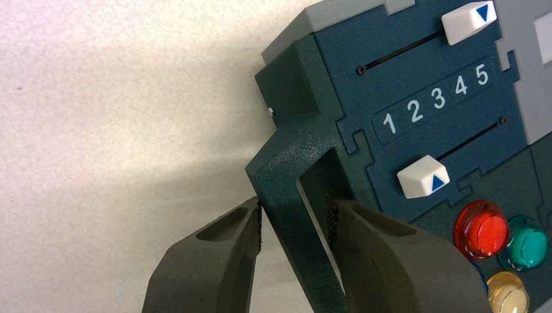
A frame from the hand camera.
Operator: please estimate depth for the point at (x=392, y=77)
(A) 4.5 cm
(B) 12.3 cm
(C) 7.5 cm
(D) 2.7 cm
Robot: (B) 12.3 cm
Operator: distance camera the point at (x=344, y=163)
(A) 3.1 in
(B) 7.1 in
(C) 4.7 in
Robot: (C) 4.7 in
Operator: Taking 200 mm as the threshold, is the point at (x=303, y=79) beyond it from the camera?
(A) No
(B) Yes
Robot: (A) No
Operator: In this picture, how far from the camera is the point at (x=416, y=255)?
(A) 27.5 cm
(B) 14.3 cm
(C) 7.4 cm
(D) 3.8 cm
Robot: (C) 7.4 cm
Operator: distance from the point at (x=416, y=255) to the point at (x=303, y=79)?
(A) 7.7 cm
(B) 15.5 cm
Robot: (A) 7.7 cm
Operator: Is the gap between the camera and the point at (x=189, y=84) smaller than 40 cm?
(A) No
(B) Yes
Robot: (B) Yes
